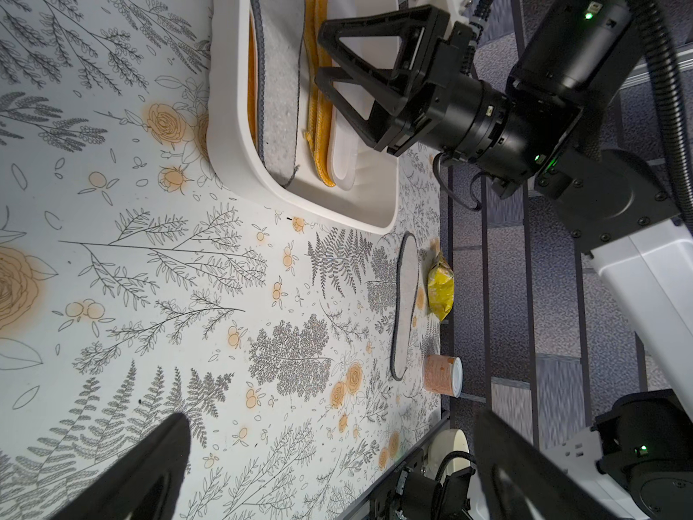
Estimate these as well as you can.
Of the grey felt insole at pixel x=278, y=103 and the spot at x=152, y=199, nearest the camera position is the spot at x=152, y=199.
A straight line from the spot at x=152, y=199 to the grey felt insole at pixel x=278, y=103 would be 0.17 m long.
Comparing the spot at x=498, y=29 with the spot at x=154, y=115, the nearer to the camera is the spot at x=154, y=115.
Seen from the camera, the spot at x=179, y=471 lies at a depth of 0.09 m.
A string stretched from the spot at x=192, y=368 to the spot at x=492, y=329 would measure 0.71 m.
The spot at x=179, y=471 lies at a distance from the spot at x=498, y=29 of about 0.77 m.
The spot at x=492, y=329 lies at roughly 0.75 m from the camera.
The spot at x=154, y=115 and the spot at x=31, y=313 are 0.14 m apart.
